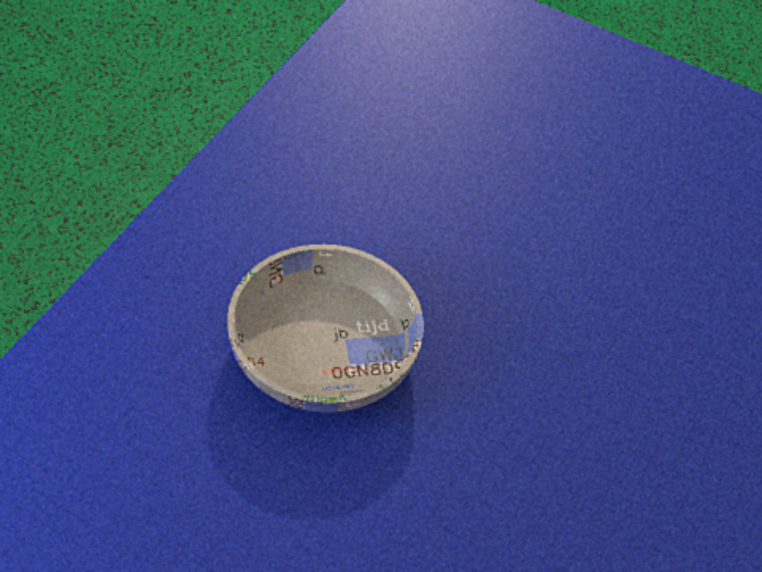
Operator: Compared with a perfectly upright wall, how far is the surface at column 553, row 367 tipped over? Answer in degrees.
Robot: 90 degrees
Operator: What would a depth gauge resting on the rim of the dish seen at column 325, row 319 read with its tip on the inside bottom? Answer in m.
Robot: 0.024 m
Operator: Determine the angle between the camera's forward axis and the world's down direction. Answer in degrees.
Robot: 38 degrees
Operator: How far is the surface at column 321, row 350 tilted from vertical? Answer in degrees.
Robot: 90 degrees
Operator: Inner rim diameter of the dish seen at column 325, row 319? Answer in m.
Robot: 0.121 m
